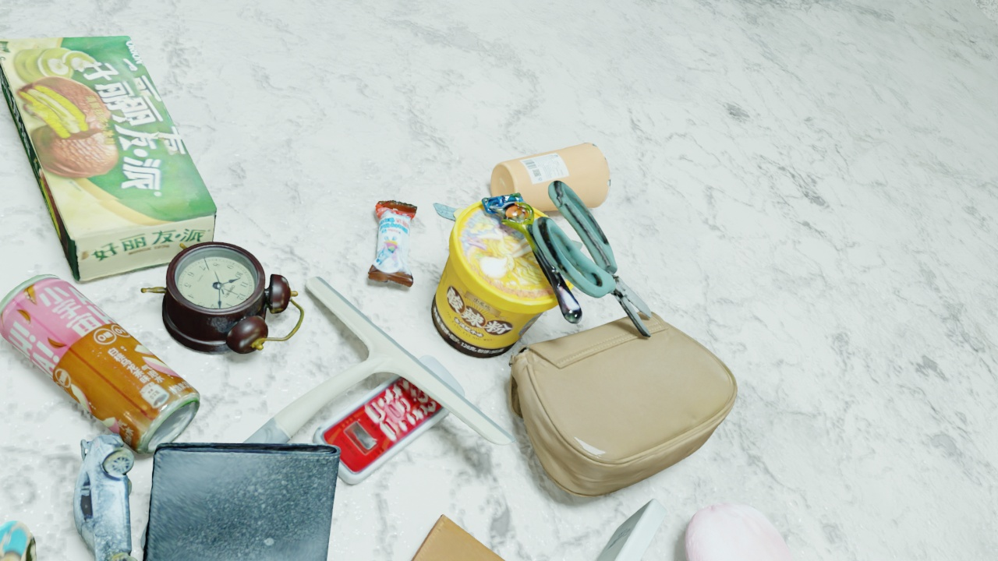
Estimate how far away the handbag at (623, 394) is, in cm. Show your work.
Edges: (535, 454), (727, 366)
Real size across the line of sight ≈ 19.3 cm
Apparent size = √((727 − 535)² + (454 − 366)²) = 211 px
Focal length ≈ 720 px
Distance from the camera = focal length × real size ÷ apparent size = 720 × 19.3 ÷ 211 = 65.9 cm
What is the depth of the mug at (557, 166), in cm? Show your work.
Edges: (489, 187), (610, 175)
Real size across the line of sight ≈ 14.0 cm
Apparent size = √((610 − 489)² + (187 − 175)²) = 122 px
Distance from the camera = focal length × real size ÷ apparent size = 720 × 14.0 ÷ 122 = 82.6 cm
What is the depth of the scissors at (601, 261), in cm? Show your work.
Edges: (548, 186), (649, 337)
Real size across the line of sight ≈ 16.6 cm
Apparent size = √((649 − 548)² + (337 − 186)²) = 182 px
Distance from the camera = focal length × real size ÷ apparent size = 720 × 16.6 ÷ 182 = 65.7 cm
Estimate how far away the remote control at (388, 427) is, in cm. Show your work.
Edges: (338, 475), (458, 383)
Real size across the line of sight ≈ 12.8 cm
Apparent size = √((458 − 338)² + (475 − 383)²) = 151 px
Distance from the camera = focal length × real size ÷ apparent size = 720 × 12.8 ÷ 151 = 61.0 cm
